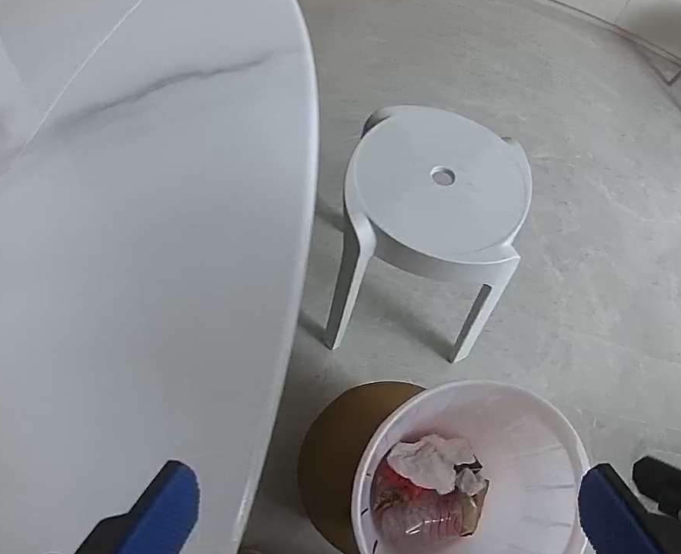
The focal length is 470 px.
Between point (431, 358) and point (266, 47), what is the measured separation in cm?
79.8

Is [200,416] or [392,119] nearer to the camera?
[200,416]

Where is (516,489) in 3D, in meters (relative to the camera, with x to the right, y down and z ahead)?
(0.228, 0.273, 0.540)

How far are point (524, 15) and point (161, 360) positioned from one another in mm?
1897

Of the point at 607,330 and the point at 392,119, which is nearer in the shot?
the point at 392,119

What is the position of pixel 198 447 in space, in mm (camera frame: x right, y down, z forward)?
(-72, 81, 215)

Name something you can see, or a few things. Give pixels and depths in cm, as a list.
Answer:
- white round stool (439, 211): 64.7 cm
- white slotted trash bin (539, 503): 48.1 cm
- white table (88, 226): 26.4 cm

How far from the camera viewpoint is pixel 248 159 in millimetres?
284

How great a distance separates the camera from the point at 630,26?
152.8cm

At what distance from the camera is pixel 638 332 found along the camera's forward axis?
1040 mm

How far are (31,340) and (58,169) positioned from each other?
0.396 feet

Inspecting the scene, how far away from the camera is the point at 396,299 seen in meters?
1.056

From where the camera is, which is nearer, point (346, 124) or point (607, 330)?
point (607, 330)

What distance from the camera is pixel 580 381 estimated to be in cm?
98.3

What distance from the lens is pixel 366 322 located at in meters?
1.030

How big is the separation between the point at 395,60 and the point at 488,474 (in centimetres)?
125.2

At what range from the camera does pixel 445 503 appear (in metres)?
0.581

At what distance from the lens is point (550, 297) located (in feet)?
3.511
